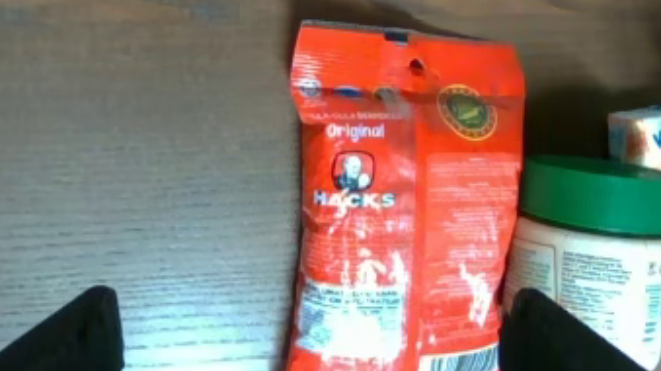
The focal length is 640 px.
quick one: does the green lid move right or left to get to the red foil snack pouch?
left
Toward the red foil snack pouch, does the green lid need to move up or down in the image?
up
